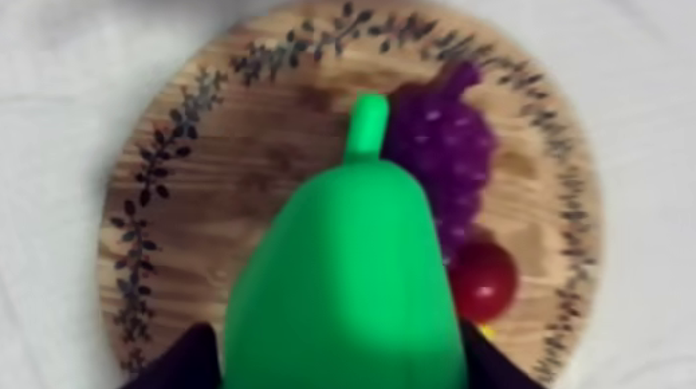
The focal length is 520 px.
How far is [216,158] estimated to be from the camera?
0.852 ft

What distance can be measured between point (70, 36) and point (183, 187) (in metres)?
0.101

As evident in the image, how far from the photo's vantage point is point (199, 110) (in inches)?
9.91

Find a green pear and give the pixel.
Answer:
(341, 314)

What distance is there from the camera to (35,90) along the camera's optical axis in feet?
0.766

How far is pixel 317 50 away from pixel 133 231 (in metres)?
0.132

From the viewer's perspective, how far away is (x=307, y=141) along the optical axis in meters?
0.271

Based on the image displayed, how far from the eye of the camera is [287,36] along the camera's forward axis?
0.255 m

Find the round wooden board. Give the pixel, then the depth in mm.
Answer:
[234,167], 263 mm

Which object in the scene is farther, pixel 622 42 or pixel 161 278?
pixel 622 42

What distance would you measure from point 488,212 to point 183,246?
17.4 centimetres

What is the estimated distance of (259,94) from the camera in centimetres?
25.9

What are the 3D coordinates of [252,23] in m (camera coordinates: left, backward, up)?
(0.048, -0.250, 0.086)

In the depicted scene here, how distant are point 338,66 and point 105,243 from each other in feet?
0.498

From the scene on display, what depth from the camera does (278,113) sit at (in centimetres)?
26.3

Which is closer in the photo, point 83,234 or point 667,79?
point 83,234

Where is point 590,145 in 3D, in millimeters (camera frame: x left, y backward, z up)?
(-158, -313, 33)

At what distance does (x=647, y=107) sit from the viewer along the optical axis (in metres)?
0.321
